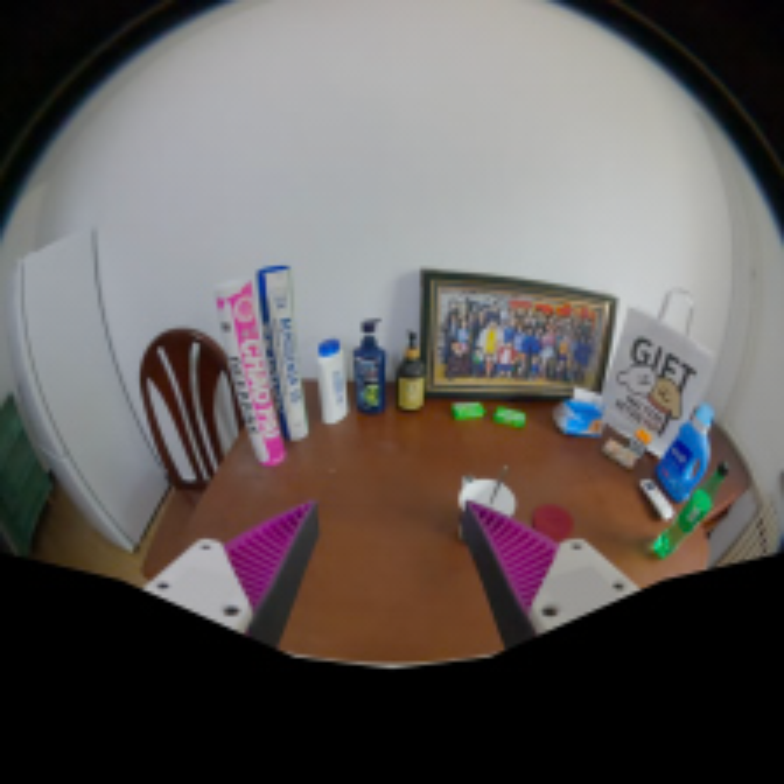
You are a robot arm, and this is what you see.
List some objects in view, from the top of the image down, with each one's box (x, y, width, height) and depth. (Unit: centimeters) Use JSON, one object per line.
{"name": "blue and white tube", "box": [256, 266, 52, 175], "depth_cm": 52.0}
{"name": "framed group photo", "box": [420, 270, 196, 129], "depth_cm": 80.7}
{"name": "pink and white tube", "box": [217, 280, 70, 186], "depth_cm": 44.1}
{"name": "dark blue pump bottle", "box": [354, 318, 31, 95], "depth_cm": 72.2}
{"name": "brown wooden chair", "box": [140, 329, 102, 161], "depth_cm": 78.3}
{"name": "white bottle with blue cap", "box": [318, 340, 28, 84], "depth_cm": 68.3}
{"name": "green small box", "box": [452, 402, 34, 18], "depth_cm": 78.9}
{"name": "green small box", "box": [494, 406, 31, 21], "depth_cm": 77.1}
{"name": "red round coaster", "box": [532, 504, 42, 38], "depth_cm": 49.5}

